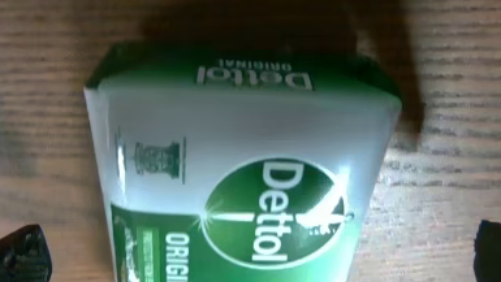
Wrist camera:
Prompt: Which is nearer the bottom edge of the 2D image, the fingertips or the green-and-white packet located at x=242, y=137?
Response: The fingertips.

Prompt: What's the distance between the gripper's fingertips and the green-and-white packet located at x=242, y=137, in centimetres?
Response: ~3 centimetres.

